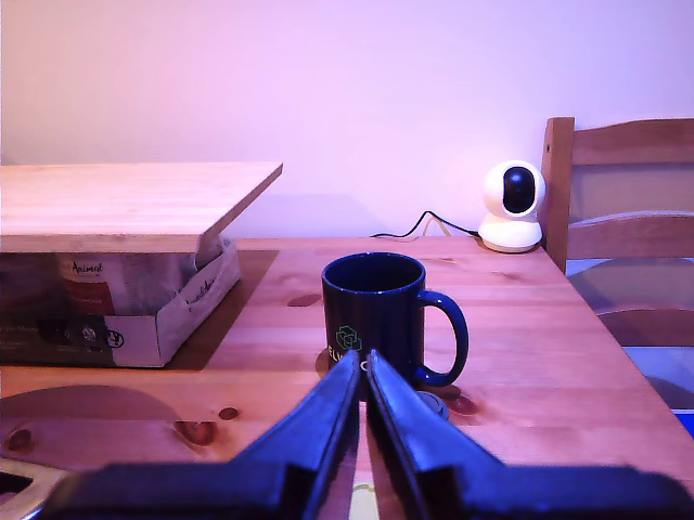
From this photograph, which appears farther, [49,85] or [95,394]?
[49,85]

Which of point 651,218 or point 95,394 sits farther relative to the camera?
point 651,218

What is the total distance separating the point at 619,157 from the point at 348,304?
0.51 meters

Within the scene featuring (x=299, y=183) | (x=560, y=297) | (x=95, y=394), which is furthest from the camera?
(x=299, y=183)

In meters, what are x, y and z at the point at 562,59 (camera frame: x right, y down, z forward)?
(0.269, -0.260, 0.640)

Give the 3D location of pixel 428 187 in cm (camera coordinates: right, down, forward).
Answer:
(11.0, -10.5, 71.7)

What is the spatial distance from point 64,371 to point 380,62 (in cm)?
51.6

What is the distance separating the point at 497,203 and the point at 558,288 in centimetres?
15.3

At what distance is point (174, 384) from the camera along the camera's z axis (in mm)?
435

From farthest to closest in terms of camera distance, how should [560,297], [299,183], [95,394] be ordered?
[299,183] → [560,297] → [95,394]

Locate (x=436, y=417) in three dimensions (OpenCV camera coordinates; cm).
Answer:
(1.6, 3.0, 9.4)

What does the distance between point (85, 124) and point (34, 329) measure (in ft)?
1.26

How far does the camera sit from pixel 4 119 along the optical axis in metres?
0.73

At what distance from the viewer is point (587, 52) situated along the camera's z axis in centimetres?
63.4

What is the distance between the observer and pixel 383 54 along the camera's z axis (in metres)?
0.66

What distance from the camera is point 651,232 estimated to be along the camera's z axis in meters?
0.69

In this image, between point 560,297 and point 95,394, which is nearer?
point 95,394

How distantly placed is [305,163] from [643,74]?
462 mm

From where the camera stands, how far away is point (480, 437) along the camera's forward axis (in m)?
0.36

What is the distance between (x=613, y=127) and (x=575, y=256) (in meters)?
0.18

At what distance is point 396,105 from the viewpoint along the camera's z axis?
2.224 ft

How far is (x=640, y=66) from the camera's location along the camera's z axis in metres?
0.64

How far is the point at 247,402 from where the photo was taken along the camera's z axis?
1.345 feet
